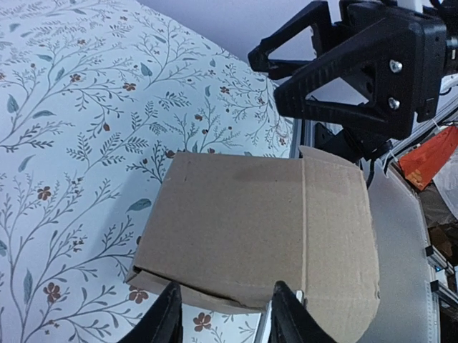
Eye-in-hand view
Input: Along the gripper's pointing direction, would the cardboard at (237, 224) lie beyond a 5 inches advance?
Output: No.
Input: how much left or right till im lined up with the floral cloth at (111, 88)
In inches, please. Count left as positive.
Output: +5.9
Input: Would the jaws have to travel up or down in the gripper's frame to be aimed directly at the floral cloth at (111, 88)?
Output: up
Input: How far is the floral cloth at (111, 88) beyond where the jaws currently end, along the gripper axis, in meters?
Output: 0.234
